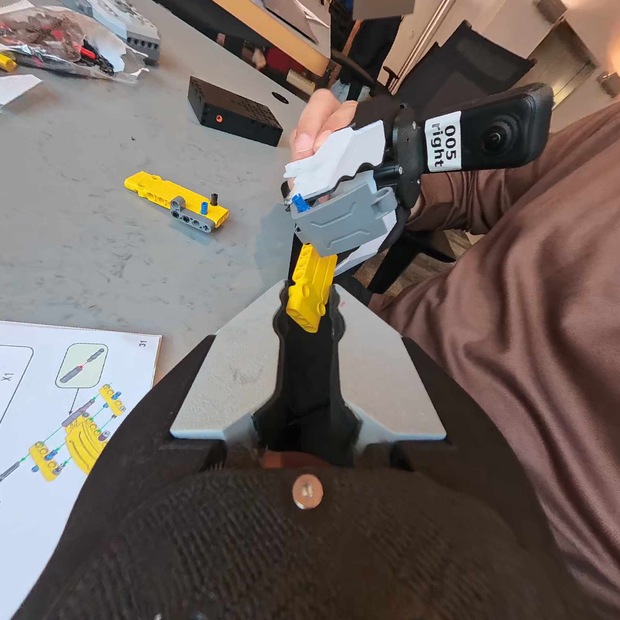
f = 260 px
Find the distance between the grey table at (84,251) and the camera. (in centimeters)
15.7
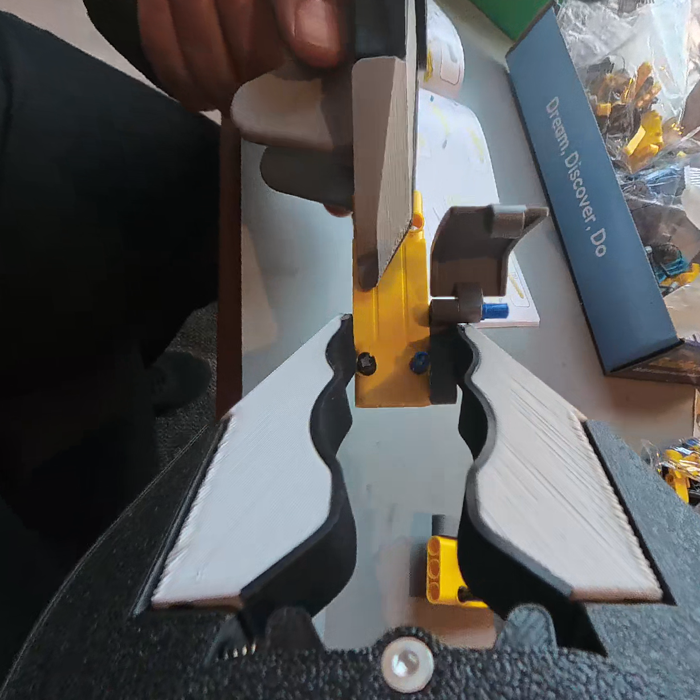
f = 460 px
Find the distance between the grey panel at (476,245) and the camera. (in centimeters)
12.8
